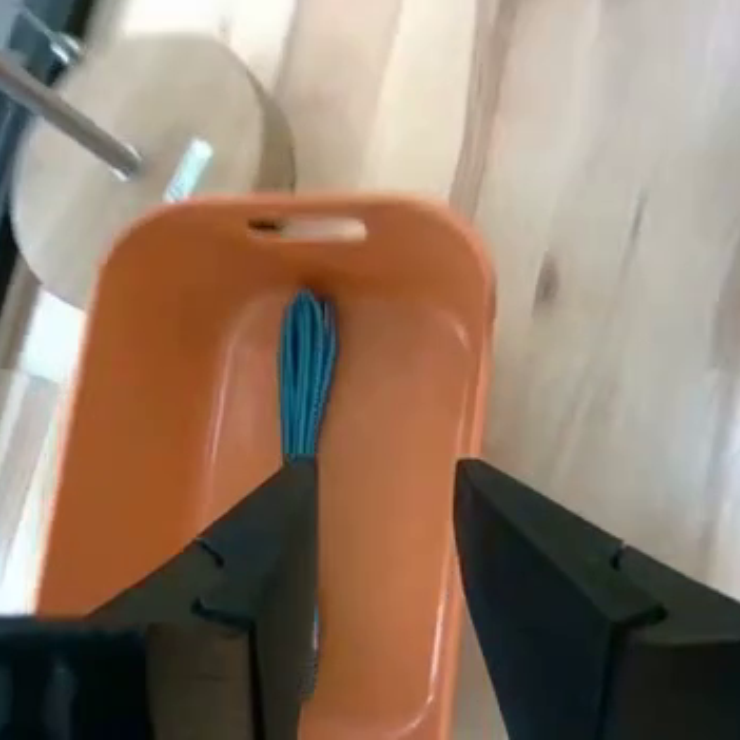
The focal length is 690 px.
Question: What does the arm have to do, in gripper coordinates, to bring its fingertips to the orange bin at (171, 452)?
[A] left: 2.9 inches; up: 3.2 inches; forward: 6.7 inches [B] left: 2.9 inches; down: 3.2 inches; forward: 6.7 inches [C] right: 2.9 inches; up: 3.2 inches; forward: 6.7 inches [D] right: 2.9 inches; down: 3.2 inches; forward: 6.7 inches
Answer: B

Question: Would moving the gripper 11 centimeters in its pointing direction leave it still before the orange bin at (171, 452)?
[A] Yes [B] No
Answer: A

